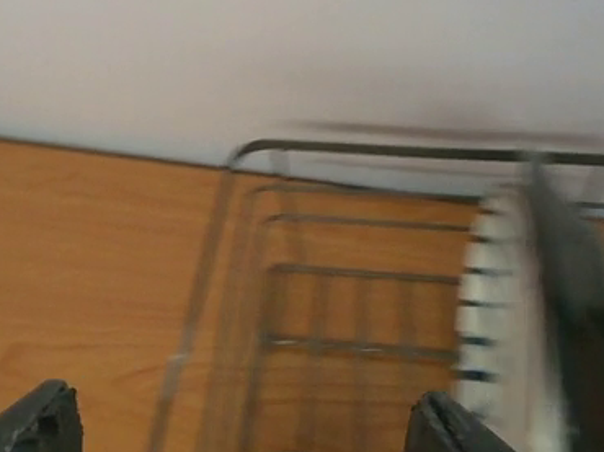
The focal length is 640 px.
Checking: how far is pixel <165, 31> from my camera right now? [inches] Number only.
17.5
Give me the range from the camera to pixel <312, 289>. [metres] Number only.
0.482
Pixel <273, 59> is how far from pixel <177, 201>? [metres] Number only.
0.155
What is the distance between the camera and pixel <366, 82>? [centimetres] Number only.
45.0
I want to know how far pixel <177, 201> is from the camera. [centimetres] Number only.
53.4
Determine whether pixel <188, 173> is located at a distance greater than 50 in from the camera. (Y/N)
N.
